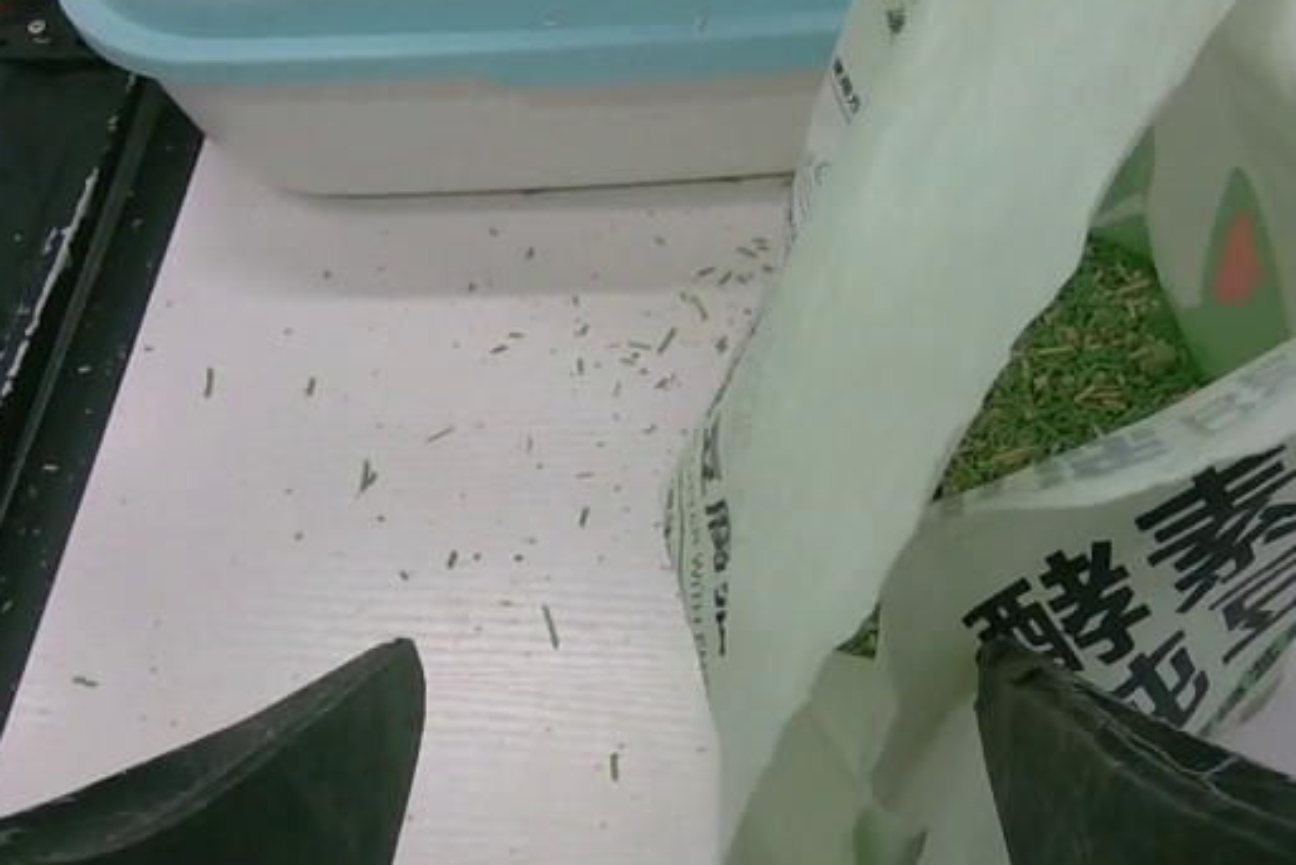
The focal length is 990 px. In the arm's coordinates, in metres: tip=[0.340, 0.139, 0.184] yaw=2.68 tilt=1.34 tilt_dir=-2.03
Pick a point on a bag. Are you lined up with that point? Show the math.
Bag: at (966, 139)
Going straight down, the gripper lands at: (707, 855)
Gap right in the image ~ 0.032 m
Gap up in the image ~ 0.045 m
Image right, in the arm's axes = (cos(yaw), sin(yaw)) = (cos(2.68), sin(2.68)) = (-0.895, 0.445)
Image up, in the arm's axes = (-sin(yaw), cos(yaw)) = (-0.445, -0.895)
Move = gap right * image right + gap up * image up = 0.032 * (-0.895, 0.445) + 0.045 * (-0.445, -0.895) = (-0.049, -0.026) m
New position = tip + move = (0.340, 0.139) + (-0.049, -0.026) = (0.291, 0.113) m
Distance to move = sqrt((-0.049)**2 + (-0.026)**2) = 0.055 m
Lined up (within 0.02 m)? 0.055 >= 0.02, so no
